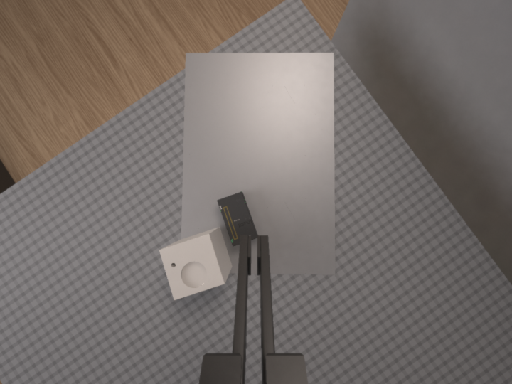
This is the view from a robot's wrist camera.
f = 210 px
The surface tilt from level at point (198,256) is 0°.
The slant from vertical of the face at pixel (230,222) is 90°.
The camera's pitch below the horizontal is 87°.
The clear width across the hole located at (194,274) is 3.5cm.
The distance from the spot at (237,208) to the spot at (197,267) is 10.4cm.
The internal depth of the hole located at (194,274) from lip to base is 0.3cm.
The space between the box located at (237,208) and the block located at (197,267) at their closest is 1.5cm.
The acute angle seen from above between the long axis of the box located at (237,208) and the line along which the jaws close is 70°.
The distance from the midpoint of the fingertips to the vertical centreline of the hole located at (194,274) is 10.8cm.
